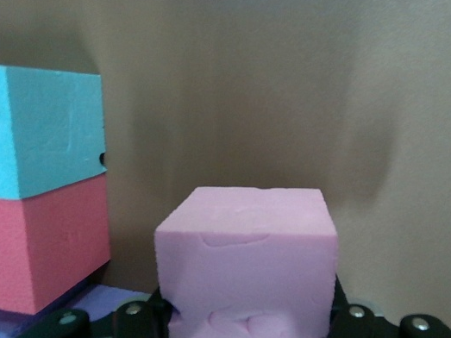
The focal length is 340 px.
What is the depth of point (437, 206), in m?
0.18
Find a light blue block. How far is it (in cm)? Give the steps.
Position in the image: (50, 109)
Edges: (51, 71), (51, 189)
Size in the image = 189 - 71 = 118 px
Real size ≈ 5.8 cm
Depth = focal length · real size / size in the image = 340 · 5.8 / 118 = 16.7 cm
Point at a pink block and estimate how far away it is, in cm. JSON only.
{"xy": [53, 232], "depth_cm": 17.1}
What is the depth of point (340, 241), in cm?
19.3
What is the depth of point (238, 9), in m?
0.18
